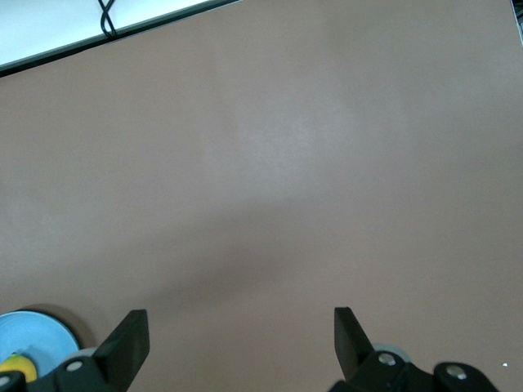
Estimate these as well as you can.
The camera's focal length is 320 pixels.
The image puts the lemon at (16, 364) at a depth of 53.8 centimetres.
Looking through the camera, pixel (284, 334) is about 58.5 centimetres away.
The blue plate at (45, 333) is at a depth of 56.4 centimetres.
The camera sees pixel (380, 210) at a depth of 57.6 centimetres.
The z-distance from the camera to pixel (24, 351) is 56.6 centimetres.
